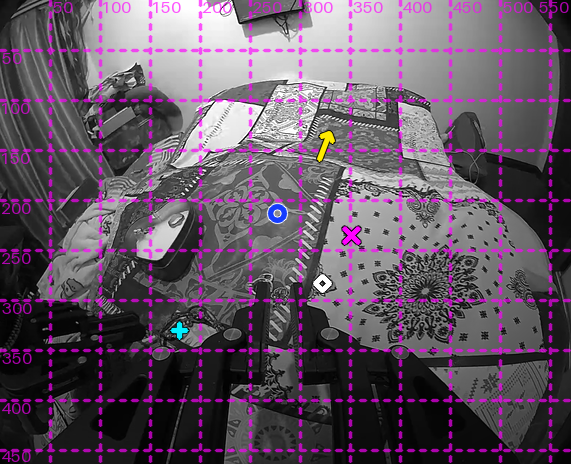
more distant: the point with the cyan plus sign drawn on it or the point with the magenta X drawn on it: the point with the magenta X drawn on it
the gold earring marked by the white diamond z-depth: 8.4 inches
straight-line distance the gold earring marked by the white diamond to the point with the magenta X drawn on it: 2.3 inches
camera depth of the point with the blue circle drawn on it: 10.0 inches
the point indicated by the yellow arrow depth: 20.9 inches
